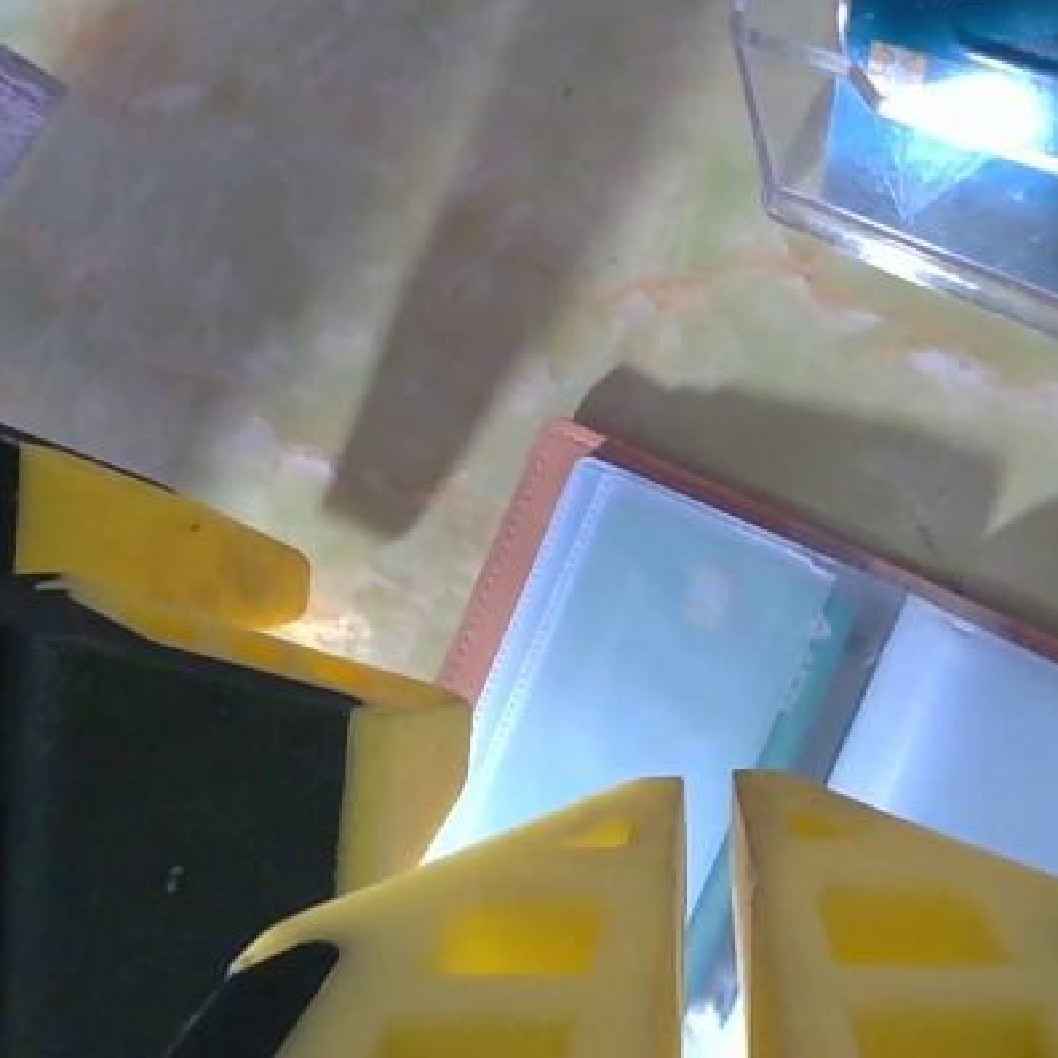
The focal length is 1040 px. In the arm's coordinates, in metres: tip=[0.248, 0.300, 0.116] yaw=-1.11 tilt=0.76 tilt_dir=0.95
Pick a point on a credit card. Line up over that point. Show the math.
Credit card: pixel (1051, 68)
Going straight down, the gripper lands at: (929, 741)
Offset right in the image ≈ 0.032 m
Offset up in the image ≈ 0.101 m
Image right, in the arm's axes = (cos(yaw), sin(yaw)) = (cos(-1.11), sin(-1.11)) = (0.445, -0.896)
Image up, in the arm's axes = (-sin(yaw), cos(yaw)) = (0.896, 0.445)
Move = offset right × image right + offset up × image up = 0.032 × (0.445, -0.896) + 0.101 × (0.896, 0.445) = (0.105, 0.016) m
Target = tip + move = (0.248, 0.300) + (0.105, 0.016) = (0.353, 0.316) m
Length of the move = √(0.105² + 0.016²) = 0.106 m
Lined up before the move (within 0.02 m)? 0.106 ≥ 0.02, so no
